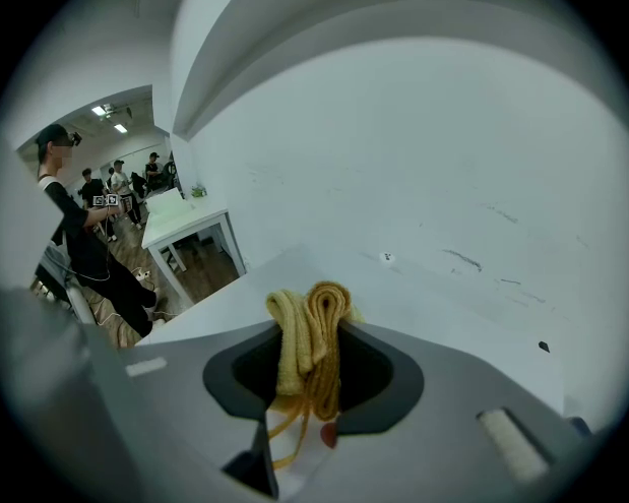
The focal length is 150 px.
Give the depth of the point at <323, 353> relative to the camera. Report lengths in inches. 3.2 in
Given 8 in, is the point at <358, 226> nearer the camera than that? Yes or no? No
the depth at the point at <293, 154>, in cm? 37.5 cm
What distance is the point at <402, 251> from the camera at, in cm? 29.3 cm
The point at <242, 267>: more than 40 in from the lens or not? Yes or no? Yes
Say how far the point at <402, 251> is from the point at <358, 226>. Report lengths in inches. 4.5 in
